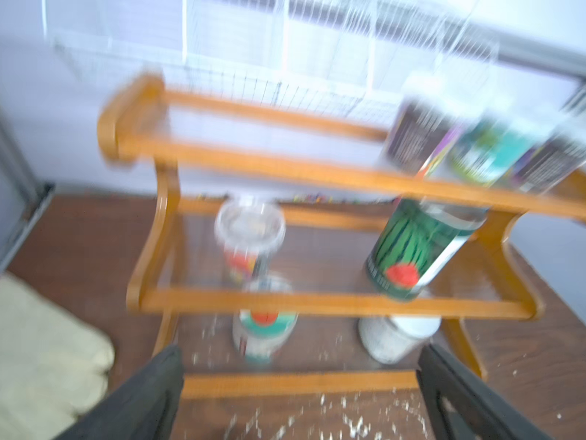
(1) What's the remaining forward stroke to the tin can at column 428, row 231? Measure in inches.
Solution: The tin can at column 428, row 231 is 5 in ahead.
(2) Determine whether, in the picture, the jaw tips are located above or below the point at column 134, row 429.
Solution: The jaw tips appear above the point at column 134, row 429 in the picture.
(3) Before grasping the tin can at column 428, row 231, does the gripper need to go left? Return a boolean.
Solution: false
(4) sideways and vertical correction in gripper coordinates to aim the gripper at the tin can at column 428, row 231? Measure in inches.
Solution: Go 5 in right and 1 in down.
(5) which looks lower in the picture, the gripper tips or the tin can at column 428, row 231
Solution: In the picture, the gripper tips appear lower than the tin can at column 428, row 231.
